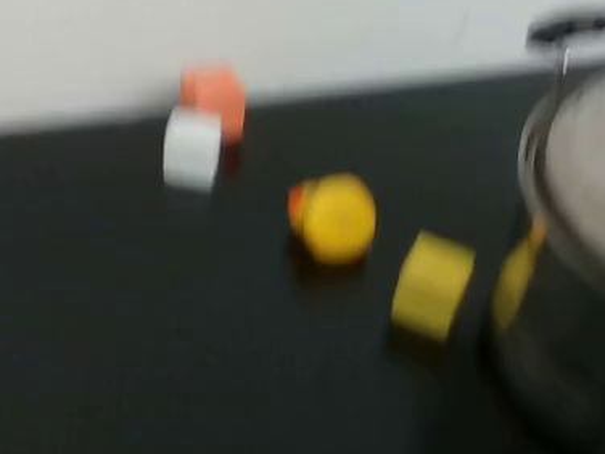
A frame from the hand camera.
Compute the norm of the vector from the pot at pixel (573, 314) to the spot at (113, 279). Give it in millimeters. 275 millimeters
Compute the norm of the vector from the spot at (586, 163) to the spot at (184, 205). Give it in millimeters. 293 millimeters
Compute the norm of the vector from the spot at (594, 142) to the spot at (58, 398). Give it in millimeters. 299 millimeters
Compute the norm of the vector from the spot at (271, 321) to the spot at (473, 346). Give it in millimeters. 118 millimeters
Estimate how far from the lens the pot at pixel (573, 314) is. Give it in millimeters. 438 millimeters
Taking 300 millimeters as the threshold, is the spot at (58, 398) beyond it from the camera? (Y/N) Y
